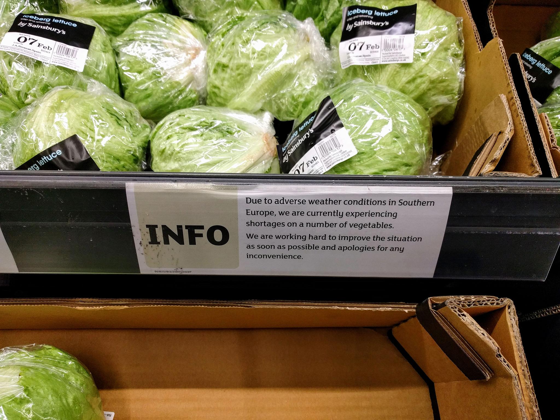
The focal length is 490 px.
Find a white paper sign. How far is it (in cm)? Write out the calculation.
Position in the image: (288, 228)
Opposite edges: (133, 228), (445, 230)
Apparent span = sqrt((445 - 133)^2 + (230 - 228)^2) = 312 px
Actual span: about 27.2 cm
Depth = focal length * actual span / apparent span = 490 * 27.2 / 312 = 42.7 cm
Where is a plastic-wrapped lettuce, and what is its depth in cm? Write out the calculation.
Position in the image: (381, 129)
Opposite edges: (329, 92), (426, 164)
Apparent span = sqrt((426 - 329)^2 + (164 - 92)^2) = 121 px
Actual span: about 13.0 cm
Depth = focal length * actual span / apparent span = 490 * 13.0 / 121 = 52.6 cm
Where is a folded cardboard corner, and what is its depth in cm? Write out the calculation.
Position in the image: (479, 148)
Opposite edges: (456, 175), (508, 106)
Apparent span = sqrt((508 - 456)^2 + (175 - 106)^2) = 86 px
Actual span: about 8.7 cm
Depth = focal length * actual span / apparent span = 490 * 8.7 / 86 = 49.6 cm
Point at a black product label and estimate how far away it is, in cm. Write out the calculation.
Position in the image: (61, 158)
Opposite edges: (15, 168), (88, 154)
Apparent span = sqrt((88 - 15)^2 + (168 - 154)^2) = 74 px
Actual span: about 7.8 cm
Depth = focal length * actual span / apparent span = 490 * 7.8 / 74 = 51.6 cm
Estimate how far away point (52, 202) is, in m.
0.42
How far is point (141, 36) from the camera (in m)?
0.63
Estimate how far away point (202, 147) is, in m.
0.54
